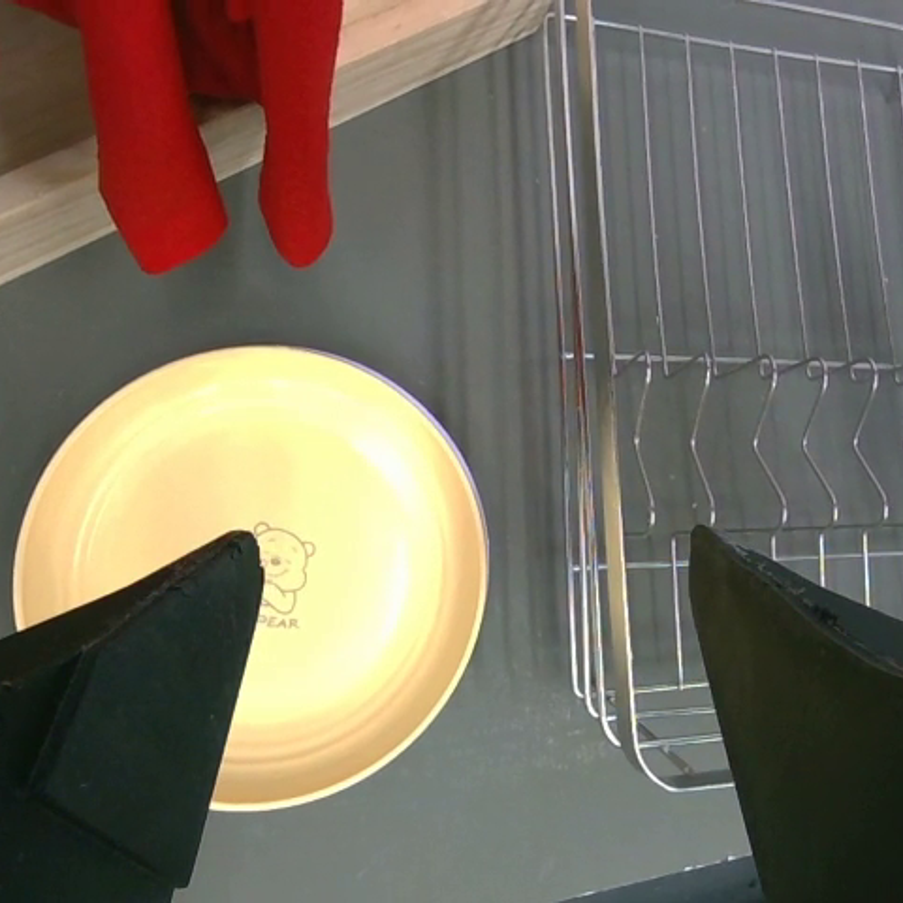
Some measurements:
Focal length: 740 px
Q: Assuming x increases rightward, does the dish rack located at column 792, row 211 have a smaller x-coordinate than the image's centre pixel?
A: no
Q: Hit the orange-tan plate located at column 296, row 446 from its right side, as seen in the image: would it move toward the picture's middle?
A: no
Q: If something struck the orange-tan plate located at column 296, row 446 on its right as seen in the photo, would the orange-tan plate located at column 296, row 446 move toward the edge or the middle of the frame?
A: the edge
